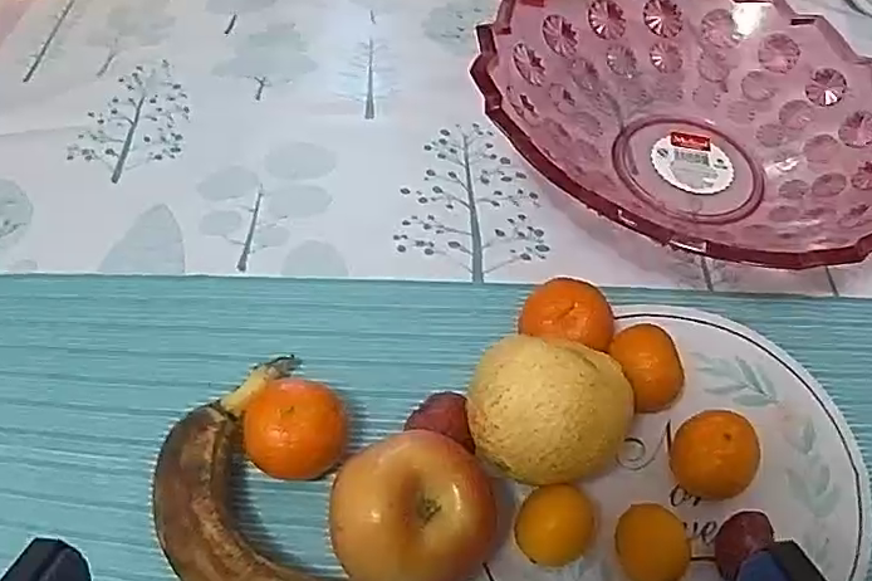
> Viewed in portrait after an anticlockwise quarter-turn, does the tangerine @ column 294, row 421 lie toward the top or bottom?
Bottom
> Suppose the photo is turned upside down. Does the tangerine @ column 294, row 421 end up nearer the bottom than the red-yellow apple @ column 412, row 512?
Yes
